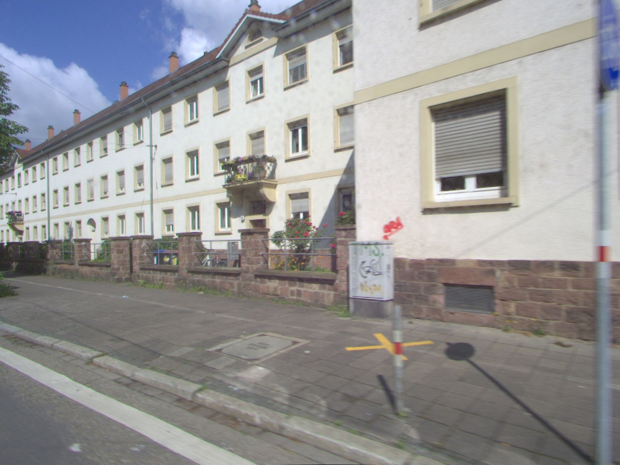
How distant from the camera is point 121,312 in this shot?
8267 mm

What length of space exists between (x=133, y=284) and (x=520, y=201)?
472 inches

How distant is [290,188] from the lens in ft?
54.8

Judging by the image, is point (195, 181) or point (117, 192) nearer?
point (195, 181)

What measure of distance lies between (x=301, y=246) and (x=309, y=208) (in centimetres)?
468

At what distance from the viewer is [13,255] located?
23.6 m

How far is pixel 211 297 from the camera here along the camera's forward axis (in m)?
9.56

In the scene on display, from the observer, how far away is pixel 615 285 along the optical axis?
223 centimetres

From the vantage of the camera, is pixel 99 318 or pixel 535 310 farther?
pixel 99 318

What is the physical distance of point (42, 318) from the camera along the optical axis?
26.5ft

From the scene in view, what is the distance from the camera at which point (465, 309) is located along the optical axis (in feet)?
19.5

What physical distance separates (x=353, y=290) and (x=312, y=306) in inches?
54.2

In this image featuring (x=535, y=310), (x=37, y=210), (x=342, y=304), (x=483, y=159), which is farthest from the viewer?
(x=37, y=210)

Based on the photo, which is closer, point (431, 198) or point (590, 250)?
point (590, 250)

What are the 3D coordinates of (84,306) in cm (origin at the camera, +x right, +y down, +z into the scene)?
(-523, 166, 909)

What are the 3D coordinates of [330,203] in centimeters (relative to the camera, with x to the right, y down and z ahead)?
(84, -113, 1527)

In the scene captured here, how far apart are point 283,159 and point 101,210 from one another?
779 inches

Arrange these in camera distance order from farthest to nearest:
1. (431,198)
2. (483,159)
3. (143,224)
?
(143,224), (431,198), (483,159)

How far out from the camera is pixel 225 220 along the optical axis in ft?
65.6

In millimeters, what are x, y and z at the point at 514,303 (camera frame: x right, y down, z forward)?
(2973, 993, 5375)

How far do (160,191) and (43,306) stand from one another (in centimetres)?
1561

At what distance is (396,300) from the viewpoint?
6.58 m

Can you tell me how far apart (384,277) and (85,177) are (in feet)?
108
